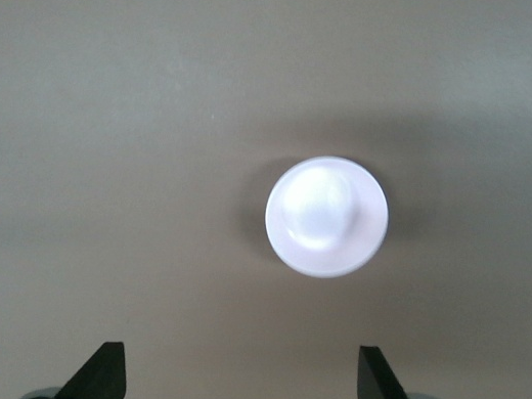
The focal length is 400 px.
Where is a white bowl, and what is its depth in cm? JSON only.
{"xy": [326, 208], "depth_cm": 41.9}
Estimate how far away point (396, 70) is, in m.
0.390
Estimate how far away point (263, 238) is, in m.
0.434
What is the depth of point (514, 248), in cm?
43.4
